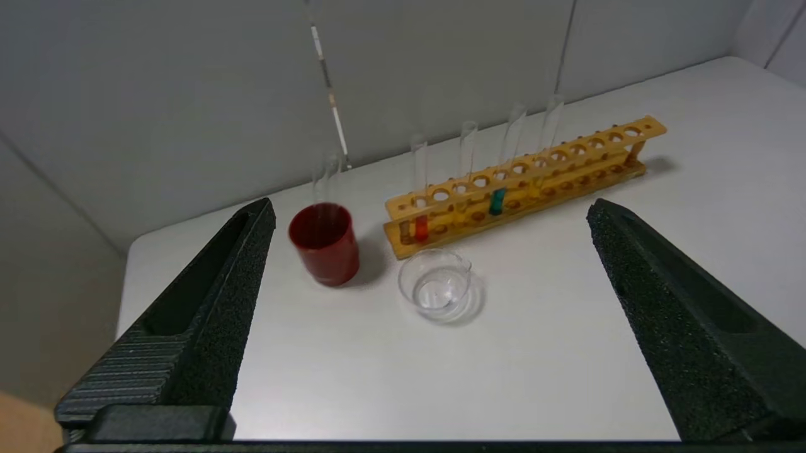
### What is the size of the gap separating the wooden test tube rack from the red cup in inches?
1.8

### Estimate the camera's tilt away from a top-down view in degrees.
40

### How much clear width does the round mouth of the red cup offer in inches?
2.7

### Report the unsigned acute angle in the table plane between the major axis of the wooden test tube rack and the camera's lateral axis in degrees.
20

